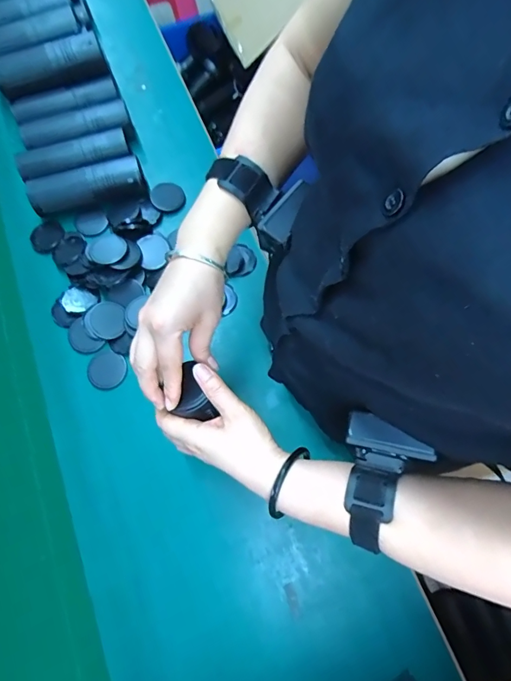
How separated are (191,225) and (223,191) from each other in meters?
0.04

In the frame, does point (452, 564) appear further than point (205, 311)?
No

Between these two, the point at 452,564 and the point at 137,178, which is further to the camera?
the point at 137,178

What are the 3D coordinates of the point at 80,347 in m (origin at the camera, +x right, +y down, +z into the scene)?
(-0.235, 0.008, 0.563)

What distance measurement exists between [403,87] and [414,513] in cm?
26.6

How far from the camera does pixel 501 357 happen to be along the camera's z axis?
0.16 metres

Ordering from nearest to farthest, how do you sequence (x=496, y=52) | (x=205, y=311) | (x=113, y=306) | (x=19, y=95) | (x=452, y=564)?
(x=496, y=52)
(x=452, y=564)
(x=205, y=311)
(x=113, y=306)
(x=19, y=95)

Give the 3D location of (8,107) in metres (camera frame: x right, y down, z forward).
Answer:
(-0.388, -0.367, 0.642)

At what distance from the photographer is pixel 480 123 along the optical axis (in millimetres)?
157

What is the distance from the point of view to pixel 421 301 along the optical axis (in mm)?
178

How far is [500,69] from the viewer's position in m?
0.15

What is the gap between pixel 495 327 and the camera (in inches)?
6.11

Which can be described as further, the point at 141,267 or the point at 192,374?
the point at 141,267

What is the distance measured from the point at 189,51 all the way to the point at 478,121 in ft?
4.71

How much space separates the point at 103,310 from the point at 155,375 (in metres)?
0.24

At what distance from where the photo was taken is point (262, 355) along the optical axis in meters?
0.58

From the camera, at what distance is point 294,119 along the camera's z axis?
0.35 metres

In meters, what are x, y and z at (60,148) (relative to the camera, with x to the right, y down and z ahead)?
(-0.291, -0.287, 0.611)

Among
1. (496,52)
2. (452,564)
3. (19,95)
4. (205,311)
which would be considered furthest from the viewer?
(19,95)

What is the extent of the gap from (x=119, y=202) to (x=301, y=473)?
0.50 meters

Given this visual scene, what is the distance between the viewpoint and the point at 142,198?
0.62 m

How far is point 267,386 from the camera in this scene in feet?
1.83
